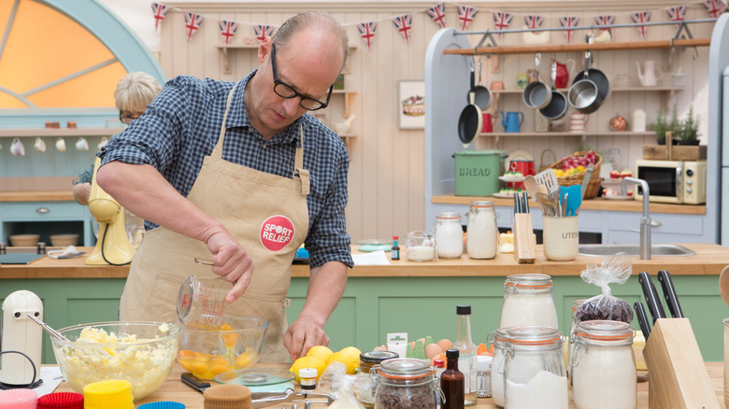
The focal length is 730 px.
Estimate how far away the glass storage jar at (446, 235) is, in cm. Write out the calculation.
Opposite edges: (447, 211), (449, 258)
Physical size across the view ~ 21.1 cm
Size in the image = sqrt((449 - 447)**2 + (258 - 211)**2) = 47 px
Distance = focal length * physical size / size in the image = 730 * 21.1 / 47 = 327.7 cm
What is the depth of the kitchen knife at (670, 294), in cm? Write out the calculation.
Opposite edges: (661, 270), (678, 318)
Physical size across the view ~ 9.8 cm
Size in the image = sqrt((678 - 661)**2 + (318 - 270)**2) = 51 px
Distance = focal length * physical size / size in the image = 730 * 9.8 / 51 = 140.3 cm
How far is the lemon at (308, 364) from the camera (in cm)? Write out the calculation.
Opposite edges: (289, 369), (324, 368)
Physical size across the view ~ 7.3 cm
Size in the image = sqrt((324 - 289)**2 + (369 - 368)**2) = 35 px
Distance = focal length * physical size / size in the image = 730 * 7.3 / 35 = 152.3 cm
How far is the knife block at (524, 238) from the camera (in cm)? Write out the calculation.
Opposite edges: (523, 212), (526, 263)
Physical size across the view ~ 21.9 cm
Size in the image = sqrt((526 - 523)**2 + (263 - 212)**2) = 51 px
Distance = focal length * physical size / size in the image = 730 * 21.9 / 51 = 313.5 cm
